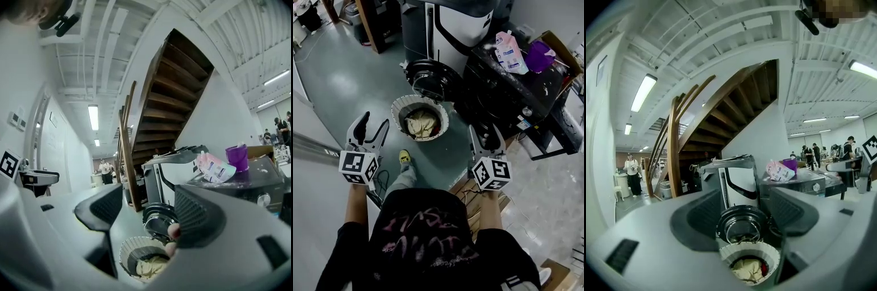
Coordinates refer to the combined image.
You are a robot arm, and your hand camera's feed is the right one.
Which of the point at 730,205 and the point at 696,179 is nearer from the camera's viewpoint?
the point at 730,205

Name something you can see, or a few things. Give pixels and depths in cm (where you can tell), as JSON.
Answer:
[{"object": "clothes", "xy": [748, 268]}, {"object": "basket", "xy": [731, 250]}, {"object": "door", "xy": [743, 223], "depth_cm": 53.2}]

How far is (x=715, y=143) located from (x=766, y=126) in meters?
1.324

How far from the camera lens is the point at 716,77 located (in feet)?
3.812

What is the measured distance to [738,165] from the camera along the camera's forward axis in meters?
0.942

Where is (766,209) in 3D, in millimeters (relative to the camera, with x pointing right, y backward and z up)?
(299, -625, -586)

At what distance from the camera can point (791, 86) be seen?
3.994 feet

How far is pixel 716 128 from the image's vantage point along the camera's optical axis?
1723mm

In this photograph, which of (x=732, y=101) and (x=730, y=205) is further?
(x=732, y=101)

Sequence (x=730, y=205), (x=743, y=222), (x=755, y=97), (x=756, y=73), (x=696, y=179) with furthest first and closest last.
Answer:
(x=696, y=179) > (x=755, y=97) > (x=756, y=73) > (x=730, y=205) > (x=743, y=222)

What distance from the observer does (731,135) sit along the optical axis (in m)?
2.292

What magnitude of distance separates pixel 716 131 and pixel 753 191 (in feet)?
4.166

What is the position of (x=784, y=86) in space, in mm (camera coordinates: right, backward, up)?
(981, -1273, 1178)

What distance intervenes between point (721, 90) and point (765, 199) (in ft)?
4.678

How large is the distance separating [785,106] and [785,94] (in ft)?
1.962

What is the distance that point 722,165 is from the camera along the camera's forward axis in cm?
96.9

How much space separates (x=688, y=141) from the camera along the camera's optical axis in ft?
4.523

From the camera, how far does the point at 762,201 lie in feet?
2.129
